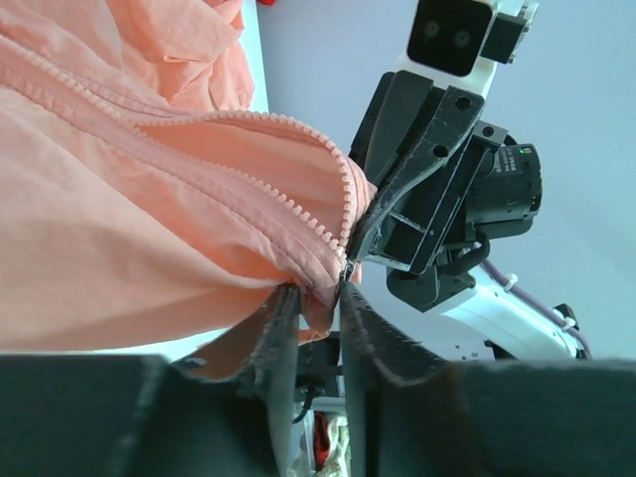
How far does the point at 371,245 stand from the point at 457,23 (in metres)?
0.14

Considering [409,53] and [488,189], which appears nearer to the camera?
[409,53]

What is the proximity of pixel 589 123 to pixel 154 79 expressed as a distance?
68.6 cm

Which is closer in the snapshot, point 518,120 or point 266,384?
point 266,384

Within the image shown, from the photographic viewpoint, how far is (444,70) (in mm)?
230

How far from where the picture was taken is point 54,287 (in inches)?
6.08

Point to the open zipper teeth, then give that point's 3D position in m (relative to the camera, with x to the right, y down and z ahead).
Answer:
(298, 209), at (-0.007, -0.012, 0.145)

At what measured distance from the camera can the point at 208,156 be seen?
16.6cm

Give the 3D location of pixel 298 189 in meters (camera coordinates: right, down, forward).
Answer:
(-0.008, -0.022, 0.160)

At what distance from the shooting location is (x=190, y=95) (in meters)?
0.39

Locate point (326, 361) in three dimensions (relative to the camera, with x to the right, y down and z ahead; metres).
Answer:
(0.010, 0.155, 0.509)

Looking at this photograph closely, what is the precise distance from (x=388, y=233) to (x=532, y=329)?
27.5 cm

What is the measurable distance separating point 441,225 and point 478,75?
0.09 m

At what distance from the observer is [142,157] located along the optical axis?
15.8cm

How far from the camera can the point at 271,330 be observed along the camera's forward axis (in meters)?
0.09

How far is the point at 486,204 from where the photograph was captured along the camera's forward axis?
290 millimetres

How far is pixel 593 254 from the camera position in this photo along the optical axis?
698 mm

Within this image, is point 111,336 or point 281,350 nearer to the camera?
point 281,350
